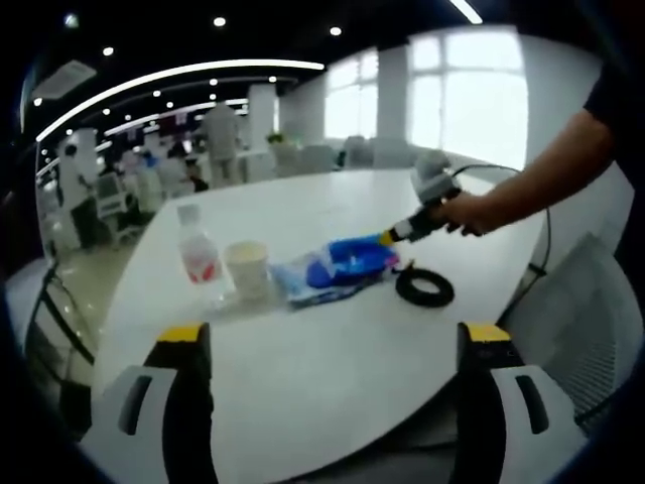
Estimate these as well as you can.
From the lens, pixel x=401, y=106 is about 258cm away.
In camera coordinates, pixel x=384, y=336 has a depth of 27cm.
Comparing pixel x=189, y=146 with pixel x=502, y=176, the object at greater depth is pixel x=189, y=146.
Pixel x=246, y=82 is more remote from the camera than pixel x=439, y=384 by 409cm.
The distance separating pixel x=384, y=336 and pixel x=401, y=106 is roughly 324cm.
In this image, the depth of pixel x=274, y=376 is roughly 21cm.
